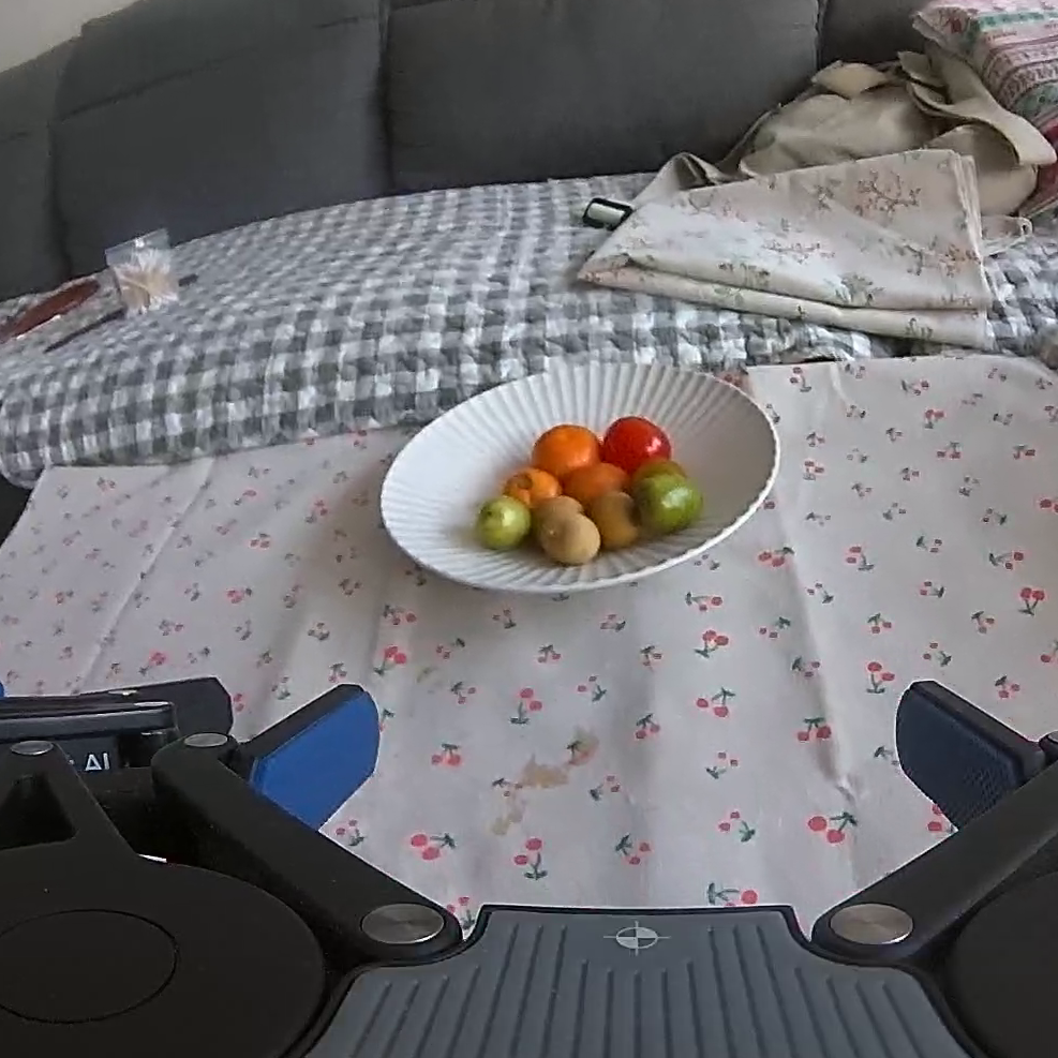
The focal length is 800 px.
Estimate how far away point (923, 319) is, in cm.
53.6
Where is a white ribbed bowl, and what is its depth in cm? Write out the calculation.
Position in the image: (462, 456)
Opposite edges: (394, 540), (765, 417)
Apparent size = √((765 − 394)² + (540 − 417)²) = 391 px
Actual size ≈ 21.2 cm
Depth = focal length × actual size / apparent size = 800 × 21.2 / 391 = 43.4 cm
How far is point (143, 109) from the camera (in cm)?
94.4
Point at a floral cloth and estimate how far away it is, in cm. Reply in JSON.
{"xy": [682, 736], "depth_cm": 32.1}
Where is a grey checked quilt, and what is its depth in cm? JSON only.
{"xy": [384, 310], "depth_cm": 59.6}
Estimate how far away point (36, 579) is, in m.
0.46
